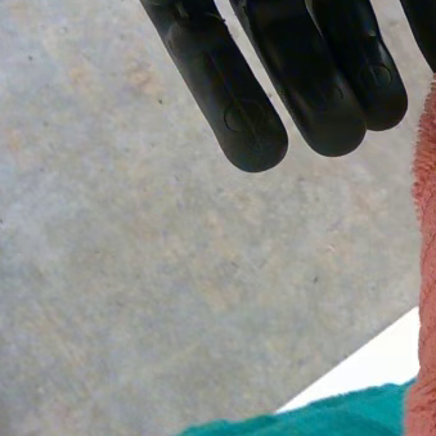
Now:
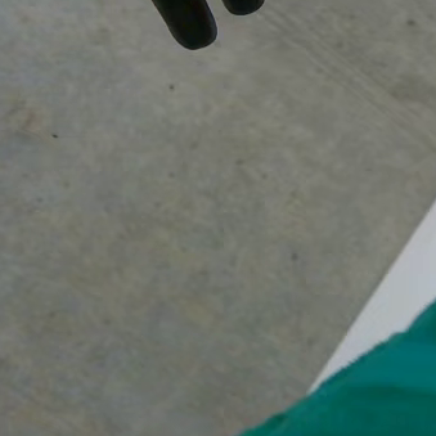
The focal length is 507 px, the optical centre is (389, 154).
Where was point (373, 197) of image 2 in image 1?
[403, 252]
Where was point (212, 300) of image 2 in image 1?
[232, 291]
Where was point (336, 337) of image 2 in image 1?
[324, 366]
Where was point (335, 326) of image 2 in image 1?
[327, 355]
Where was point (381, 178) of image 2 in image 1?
[415, 238]
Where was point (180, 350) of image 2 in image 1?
[187, 324]
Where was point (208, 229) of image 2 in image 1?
[253, 227]
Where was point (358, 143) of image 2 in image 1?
[407, 200]
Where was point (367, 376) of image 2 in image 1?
[363, 410]
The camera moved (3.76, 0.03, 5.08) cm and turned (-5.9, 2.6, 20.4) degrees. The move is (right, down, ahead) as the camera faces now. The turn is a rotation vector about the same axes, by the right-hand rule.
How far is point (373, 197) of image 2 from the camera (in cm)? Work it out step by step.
Same point in image 1: (403, 252)
Lens distortion: small
With the camera's turn undone = (403, 252) rotated by (5.9, -2.6, -20.4) degrees = (404, 193)
Parallax in x = 404 - 373 = 31 px
Pixels from centre = 404 - 389 = 15 px
Depth = (focal length * move right - pixels from centre * move ahead) / parallax = (507 * 3.76 - 15 * 5.08) / 31 = (1906.32 - 76.2) / 31 = 1830.12 / 31 = 59.0 cm
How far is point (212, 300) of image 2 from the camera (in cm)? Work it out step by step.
Same point in image 1: (232, 291)
Lens distortion: small
With the camera's turn undone = (232, 291) rotated by (5.9, -2.6, -20.4) degrees = (260, 288)
Parallax in x = 260 - 212 = 48 px
Pixels from centre = 260 - 389 = -129 px
Depth = (focal length * move right - pixels from centre * move ahead) / parallax = (507 * 3.76 - (-129) * 5.08) / 48 = (1906.32 - (-655.32)) / 48 = 2561.64 / 48 = 53.4 cm
